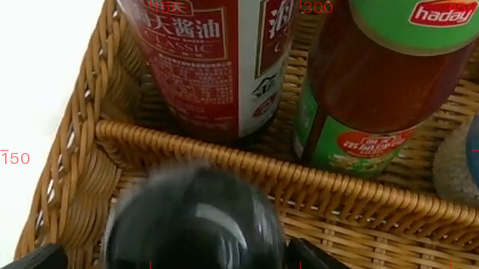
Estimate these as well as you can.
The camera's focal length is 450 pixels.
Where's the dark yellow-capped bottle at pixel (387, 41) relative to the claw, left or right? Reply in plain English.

Right, judging by the image.

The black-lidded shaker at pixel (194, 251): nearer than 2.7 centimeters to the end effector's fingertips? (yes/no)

yes

